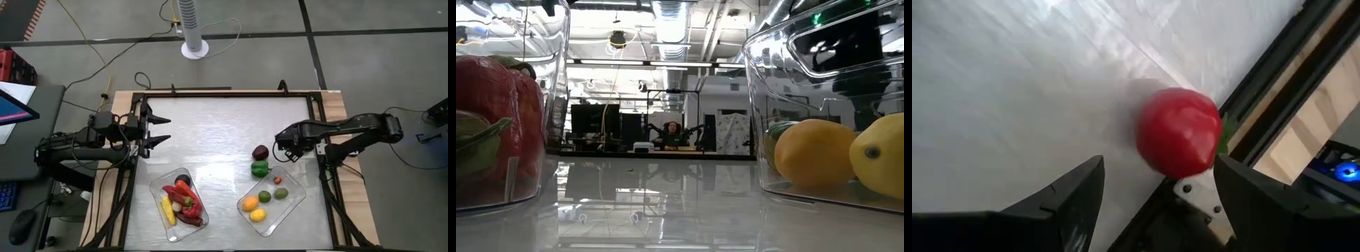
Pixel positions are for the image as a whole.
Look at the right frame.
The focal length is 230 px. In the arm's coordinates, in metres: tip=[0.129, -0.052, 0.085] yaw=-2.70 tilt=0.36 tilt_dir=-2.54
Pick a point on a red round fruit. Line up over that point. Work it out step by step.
Red round fruit: at (1178, 131)
Spot straight below the gripper: (1111, 118)
Gap right in the picture: about 0.033 m
Gap up in the picture: about 0.002 m
Picture right, in the arm's axes = (cos(yaw), sin(yaw)) = (cos(-2.70), sin(-2.70)) = (-0.904, -0.427)
Picture up, in the arm's axes = (-sin(yaw), cos(yaw)) = (0.427, -0.904)
Move = gap right * picture right + gap up * picture up = 0.033 * (-0.904, -0.427) + 0.002 * (0.427, -0.904) = (-0.029, -0.016) m
Goal = tip + move = (0.129, -0.052) + (-0.029, -0.016) = (0.100, -0.068) m
Distance to move = sqrt((-0.029)^2 + (-0.016)^2) = 0.033 m
Lined up before the move (within 0.02 m)? 0.033 >= 0.02, so no
